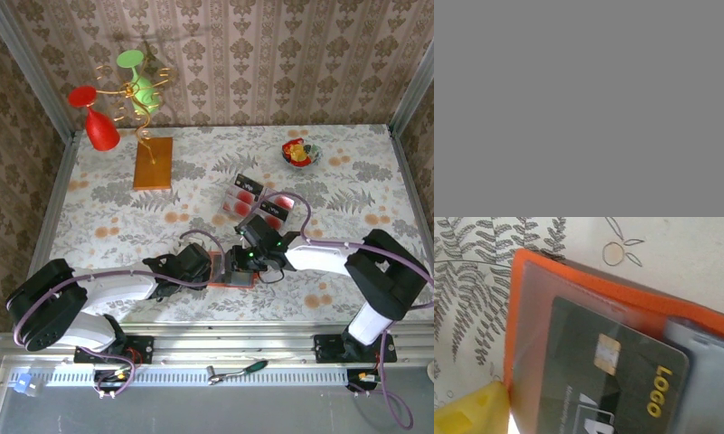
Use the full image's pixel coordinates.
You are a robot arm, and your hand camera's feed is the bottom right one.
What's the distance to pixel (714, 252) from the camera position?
8.9 cm

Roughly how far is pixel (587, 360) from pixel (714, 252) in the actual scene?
5.6 cm

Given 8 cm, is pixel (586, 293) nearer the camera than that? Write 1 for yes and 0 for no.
0

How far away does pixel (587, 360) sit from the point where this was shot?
11.8 cm

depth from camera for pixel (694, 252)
9.3 cm

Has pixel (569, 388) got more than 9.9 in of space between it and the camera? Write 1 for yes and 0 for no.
0

